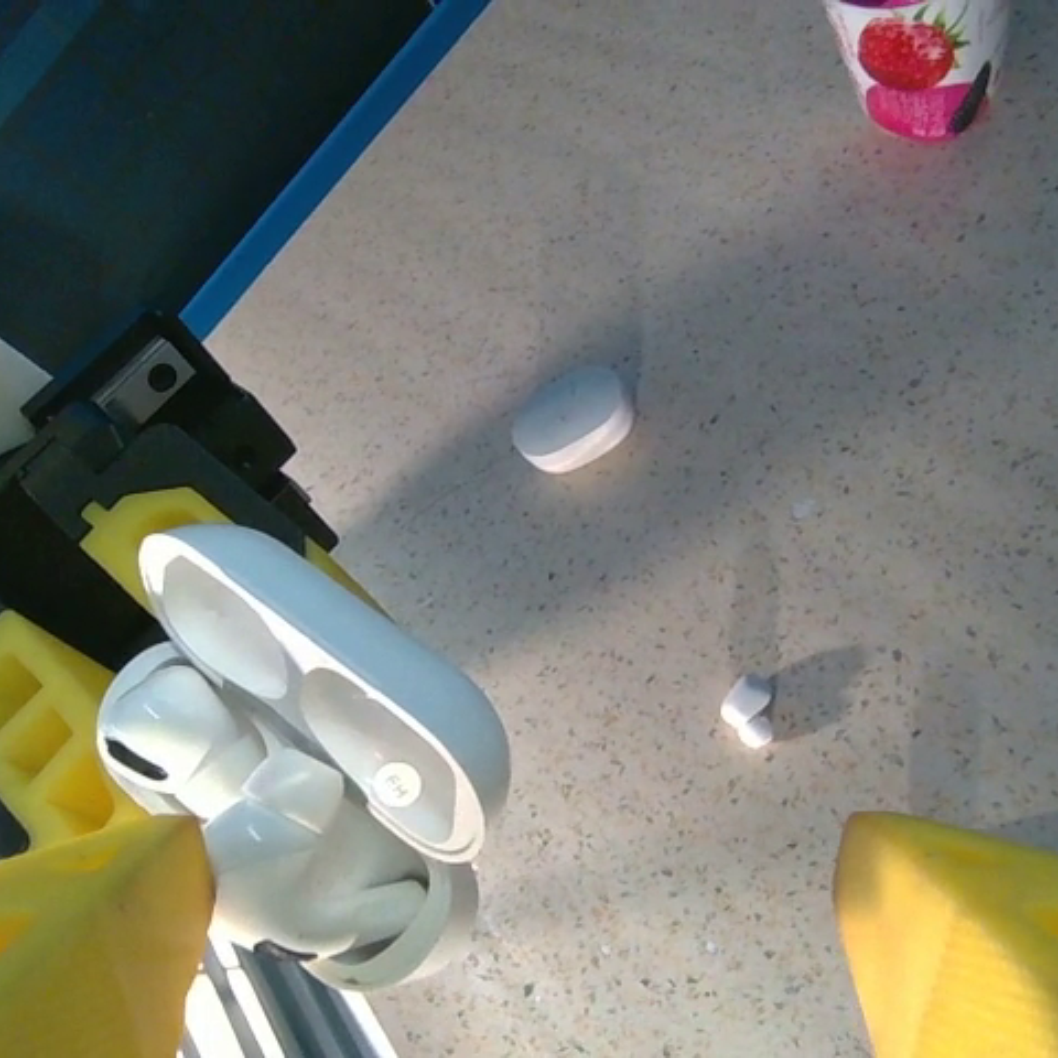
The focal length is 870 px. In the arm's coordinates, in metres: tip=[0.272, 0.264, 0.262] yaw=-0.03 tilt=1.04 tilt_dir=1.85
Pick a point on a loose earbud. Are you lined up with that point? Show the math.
Loose earbud: pixel (748, 710)
Going straight down, the gripper lands at: (520, 858)
Offset right in the image ~ -0.025 m (as if seen from straight overhead; perspective puts the point's pixel right of the landing spot)
Offset up in the image ~ 0.085 m
Image right, in the arm's axes = (cos(yaw), sin(yaw)) = (cos(-0.03), sin(-0.03)) = (1.000, -0.030)
Image up, in the arm's axes = (-sin(yaw), cos(yaw)) = (0.030, 1.000)
Move = offset right * image right + offset up * image up = -0.025 * (1.000, -0.030) + 0.085 * (0.030, 1.000) = (-0.022, 0.086) m
Goal = tip + move = (0.272, 0.264) + (-0.022, 0.086) = (0.250, 0.350) m
Distance to move = sqrt((-0.022)**2 + 0.086**2) = 0.089 m
Lined up (within 0.02 m)? 0.089 >= 0.02, so no
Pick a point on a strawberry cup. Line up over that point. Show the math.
Strawberry cup: pixel (913, 54)
Going straight down, the gripper lands at: (520, 858)
Offset right in the image ~ 0.093 m
Offset up in the image ~ 0.332 m
Image right, in the arm's axes = (cos(yaw), sin(yaw)) = (cos(-0.03), sin(-0.03)) = (1.000, -0.030)
Image up, in the arm's axes = (-sin(yaw), cos(yaw)) = (0.030, 1.000)
Move = offset right * image right + offset up * image up = 0.093 * (1.000, -0.030) + 0.332 * (0.030, 1.000) = (0.103, 0.329) m
Goal = tip + move = (0.272, 0.264) + (0.103, 0.329) = (0.375, 0.593) m
Distance to move = sqrt(0.103**2 + 0.329**2) = 0.345 m
Lined up to begin with (within 0.02 m)? 0.345 >= 0.02, so no
